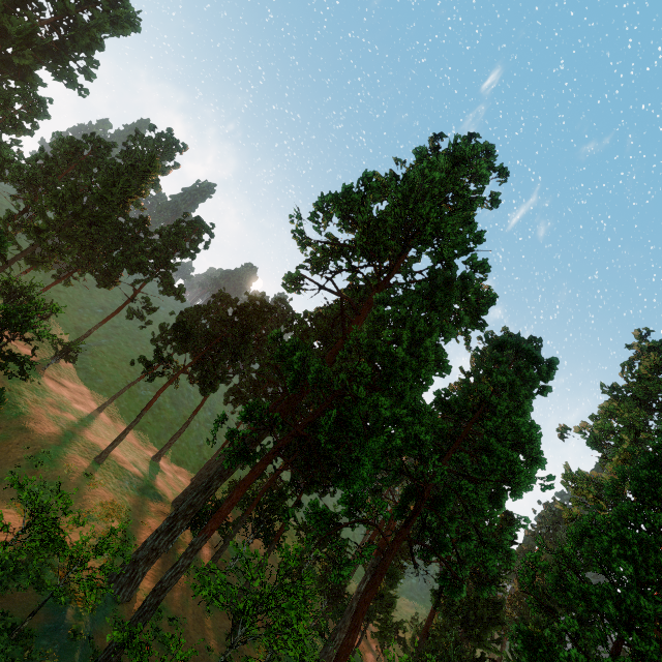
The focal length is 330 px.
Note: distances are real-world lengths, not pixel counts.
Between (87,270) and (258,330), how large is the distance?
108 ft

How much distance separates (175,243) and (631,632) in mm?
56770

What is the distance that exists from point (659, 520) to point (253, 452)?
1982 centimetres

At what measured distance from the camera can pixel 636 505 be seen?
1466cm

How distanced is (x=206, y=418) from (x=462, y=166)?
65.5m

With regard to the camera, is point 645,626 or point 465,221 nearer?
point 645,626

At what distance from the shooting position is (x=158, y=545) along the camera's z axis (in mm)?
22047

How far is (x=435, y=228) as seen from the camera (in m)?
24.5

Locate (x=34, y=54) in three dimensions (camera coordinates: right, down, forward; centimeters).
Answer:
(-5319, -4966, 5941)

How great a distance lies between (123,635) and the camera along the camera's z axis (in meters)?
12.5

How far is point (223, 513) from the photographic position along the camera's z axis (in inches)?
672

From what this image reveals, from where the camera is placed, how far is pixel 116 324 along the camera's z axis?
74625 millimetres

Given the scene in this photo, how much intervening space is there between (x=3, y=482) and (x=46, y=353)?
28641 millimetres

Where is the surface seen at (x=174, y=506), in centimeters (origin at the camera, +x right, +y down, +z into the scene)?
(-1741, 1948, 3678)

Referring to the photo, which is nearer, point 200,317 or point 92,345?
point 200,317

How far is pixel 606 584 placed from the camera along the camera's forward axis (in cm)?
1255

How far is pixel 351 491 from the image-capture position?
17.0 m

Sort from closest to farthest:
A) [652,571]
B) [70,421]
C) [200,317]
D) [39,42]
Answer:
[652,571], [70,421], [200,317], [39,42]

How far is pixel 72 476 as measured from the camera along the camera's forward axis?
91.5 feet

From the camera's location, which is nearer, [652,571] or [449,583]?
[652,571]

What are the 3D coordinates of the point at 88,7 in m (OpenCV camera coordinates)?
(-46.12, -61.46, 62.94)

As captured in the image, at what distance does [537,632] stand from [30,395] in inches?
1792

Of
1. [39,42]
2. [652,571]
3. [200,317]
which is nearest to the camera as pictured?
[652,571]
